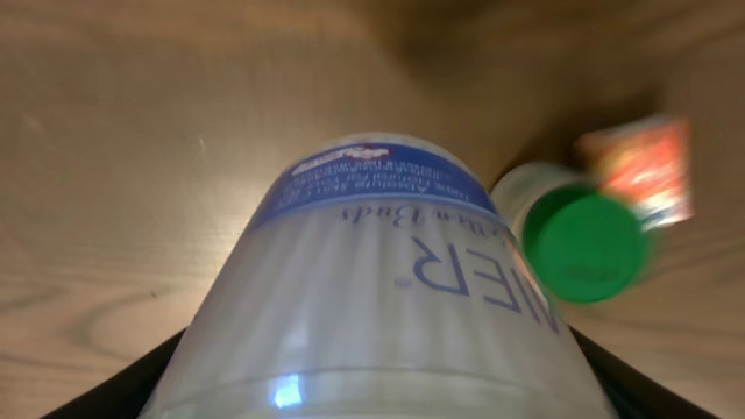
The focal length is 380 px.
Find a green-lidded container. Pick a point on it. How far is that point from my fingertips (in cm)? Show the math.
Where the fingertips would meet: pixel (368, 346), depth ≈ 9.5 cm
Green-lidded container: pixel (586, 242), depth ≈ 20.0 cm
Forward = object depth - fingertip depth = 20.0 - 9.5 = 10.5 cm
Right of the fingertips ≈ 11.6 cm
Down from the fingertips ≈ -1.6 cm
Straight-line distance = sqrt(forward^2 + right^2 + down^2) = sqrt(10.5^2 + 11.6^2 + (-1.6)^2) = 15.7 cm
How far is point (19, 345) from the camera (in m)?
0.311
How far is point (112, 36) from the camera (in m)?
0.245
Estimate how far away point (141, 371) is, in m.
0.066
